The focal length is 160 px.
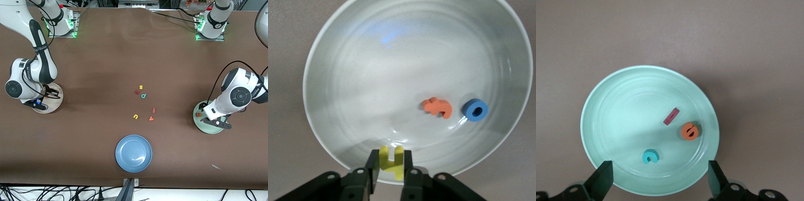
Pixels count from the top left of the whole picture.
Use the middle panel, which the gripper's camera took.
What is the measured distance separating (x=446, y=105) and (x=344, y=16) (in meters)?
0.12

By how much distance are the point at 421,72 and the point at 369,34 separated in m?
0.06

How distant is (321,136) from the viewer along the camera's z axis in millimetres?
148

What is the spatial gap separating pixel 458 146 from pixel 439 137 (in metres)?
0.03

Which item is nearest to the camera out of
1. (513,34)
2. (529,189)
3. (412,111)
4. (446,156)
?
(513,34)

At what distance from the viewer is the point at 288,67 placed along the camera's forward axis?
0.464 feet

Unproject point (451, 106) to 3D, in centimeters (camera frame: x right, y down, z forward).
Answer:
(4.9, 0.5, 16.5)

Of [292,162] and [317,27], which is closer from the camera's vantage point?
[317,27]

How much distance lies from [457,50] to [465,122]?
0.269 feet

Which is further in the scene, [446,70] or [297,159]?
[297,159]

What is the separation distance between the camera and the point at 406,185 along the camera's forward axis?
0.338 ft

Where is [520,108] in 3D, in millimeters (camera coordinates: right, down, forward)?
(113, 7, 154)

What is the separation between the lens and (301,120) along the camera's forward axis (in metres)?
0.17

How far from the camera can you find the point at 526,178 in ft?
0.80

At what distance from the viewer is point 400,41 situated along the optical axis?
13.7 centimetres

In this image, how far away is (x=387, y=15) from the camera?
12.4 cm

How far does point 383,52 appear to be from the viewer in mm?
140
